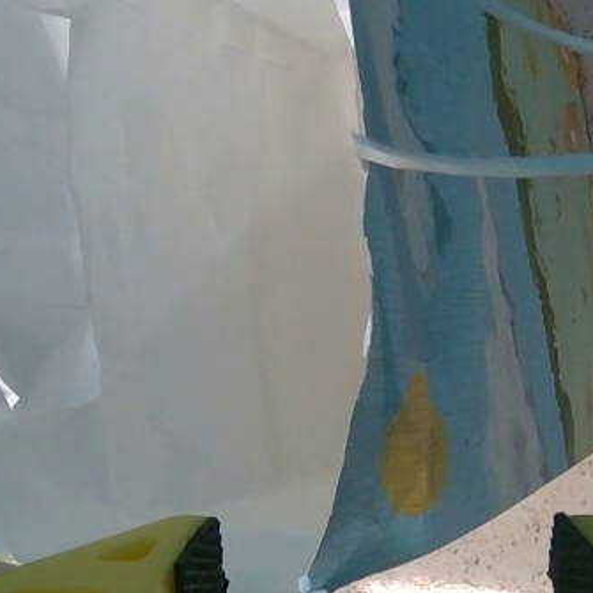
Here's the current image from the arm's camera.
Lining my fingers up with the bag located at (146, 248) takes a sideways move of 0.085 metres left.
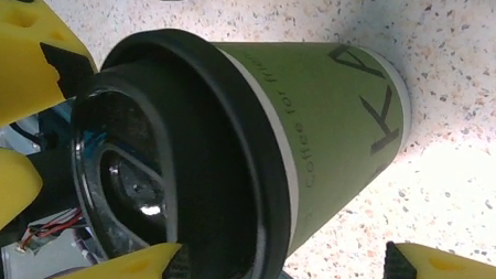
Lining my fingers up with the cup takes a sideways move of 0.015 metres left.
